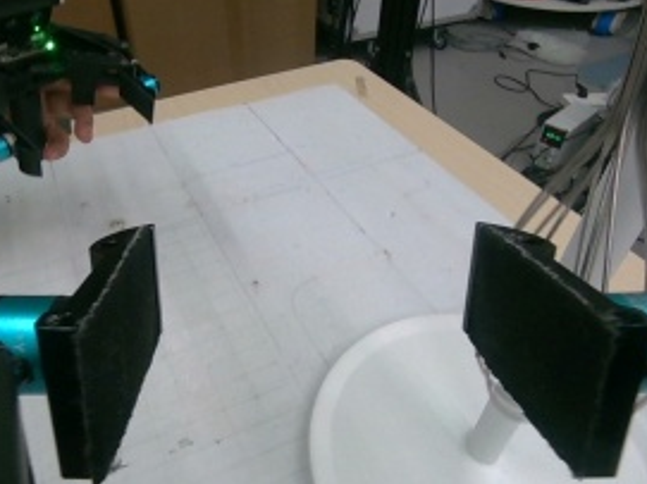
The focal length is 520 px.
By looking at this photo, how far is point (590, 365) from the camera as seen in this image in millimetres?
76

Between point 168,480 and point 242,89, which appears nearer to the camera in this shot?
point 168,480

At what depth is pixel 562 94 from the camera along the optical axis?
7.143ft

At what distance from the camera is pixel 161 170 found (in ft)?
1.804

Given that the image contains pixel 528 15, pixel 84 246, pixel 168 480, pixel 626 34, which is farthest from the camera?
pixel 528 15

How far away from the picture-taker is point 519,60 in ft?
7.931

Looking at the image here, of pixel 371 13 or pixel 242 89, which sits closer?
pixel 242 89

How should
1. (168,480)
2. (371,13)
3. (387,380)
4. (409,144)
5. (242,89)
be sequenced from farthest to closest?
(371,13) > (242,89) > (409,144) > (387,380) > (168,480)

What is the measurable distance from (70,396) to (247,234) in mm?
413

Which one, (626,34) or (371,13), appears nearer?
(371,13)

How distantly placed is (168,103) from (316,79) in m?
0.219

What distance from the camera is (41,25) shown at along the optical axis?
0.348 meters

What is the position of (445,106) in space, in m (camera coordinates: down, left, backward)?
(-0.533, -0.468, -2.100)

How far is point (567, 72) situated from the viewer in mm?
2324

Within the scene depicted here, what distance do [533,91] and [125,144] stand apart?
1.997 metres

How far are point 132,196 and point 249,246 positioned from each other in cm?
14.6

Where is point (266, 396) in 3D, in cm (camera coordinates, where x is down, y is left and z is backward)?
(10.6, 4.0, -35.3)

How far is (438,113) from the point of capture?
6.729 feet

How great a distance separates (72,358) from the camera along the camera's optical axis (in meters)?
0.065

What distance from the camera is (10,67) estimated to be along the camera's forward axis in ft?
1.089

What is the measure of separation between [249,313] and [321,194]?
0.556ft

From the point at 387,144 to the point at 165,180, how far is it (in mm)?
252

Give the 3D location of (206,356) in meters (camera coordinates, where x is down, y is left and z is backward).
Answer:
(0.084, 0.086, -0.374)
